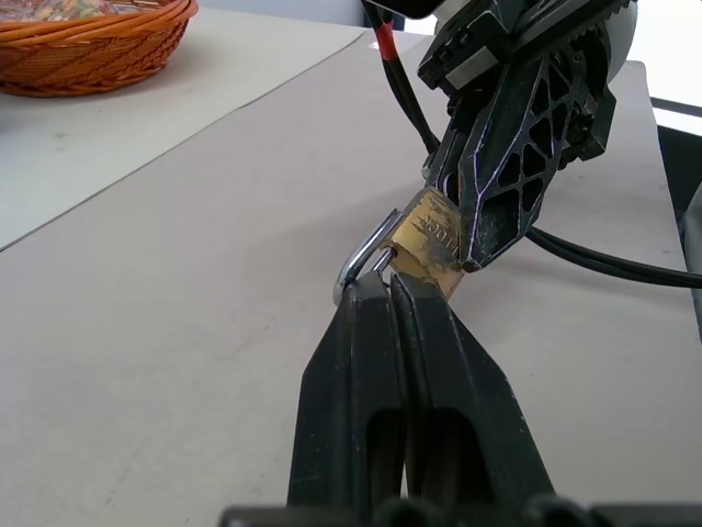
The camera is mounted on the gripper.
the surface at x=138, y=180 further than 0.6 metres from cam No.
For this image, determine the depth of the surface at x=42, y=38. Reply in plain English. The surface at x=42, y=38 sits about 0.359 metres away.
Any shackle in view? Yes.
